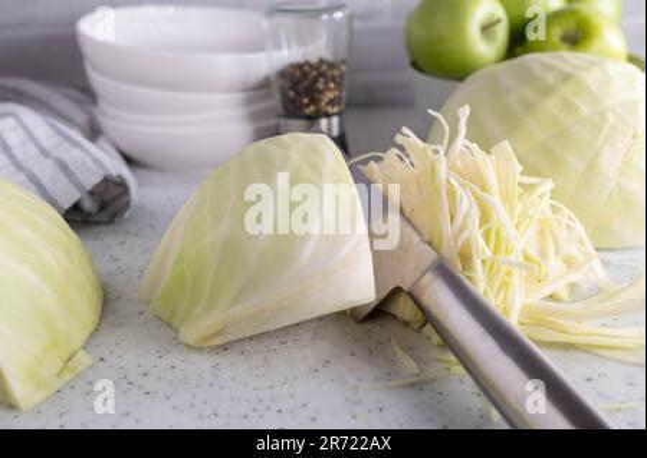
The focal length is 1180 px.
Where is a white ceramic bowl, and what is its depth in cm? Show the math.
Pixel: (177, 46)
Edges: (78, 38), (266, 56)
Apparent span = sqrt((266 - 78)**2 + (56 - 38)**2) = 189 px
Actual span ~ 16.1 cm
Depth = focal length * actual span / apparent span = 1180 * 16.1 / 189 = 100.5 cm
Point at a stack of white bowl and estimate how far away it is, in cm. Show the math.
Pixel: (179, 82)
Edges: (81, 49), (275, 114)
Apparent span = sqrt((275 - 81)**2 + (114 - 49)**2) = 205 px
Actual span ~ 16.5 cm
Depth = focal length * actual span / apparent span = 1180 * 16.5 / 205 = 95.0 cm
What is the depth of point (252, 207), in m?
0.68
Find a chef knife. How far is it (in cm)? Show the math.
Pixel: (475, 329)
Edges: (351, 168), (572, 427)
Apparent span = sqrt((572 - 351)**2 + (427 - 168)**2) = 340 px
Actual span ~ 18.0 cm
Depth = focal length * actual span / apparent span = 1180 * 18.0 / 340 = 62.5 cm
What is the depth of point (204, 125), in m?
0.95
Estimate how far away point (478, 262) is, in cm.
68.4
